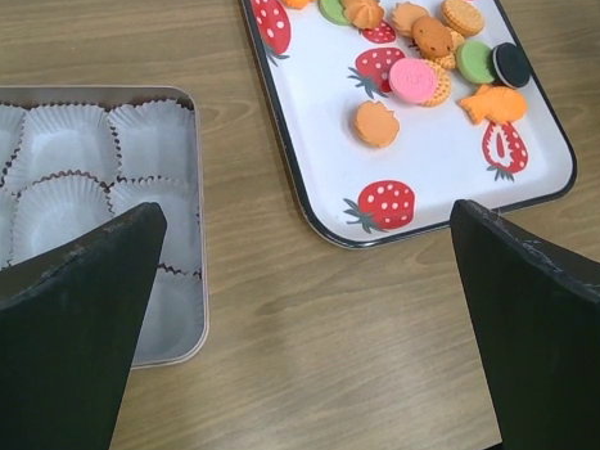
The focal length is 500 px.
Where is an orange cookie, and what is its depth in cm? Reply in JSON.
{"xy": [463, 16], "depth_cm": 49.7}
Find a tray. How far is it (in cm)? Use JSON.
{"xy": [437, 166], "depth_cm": 44.2}
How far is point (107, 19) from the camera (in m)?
0.432
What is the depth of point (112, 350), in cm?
11.4
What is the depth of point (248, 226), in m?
0.388
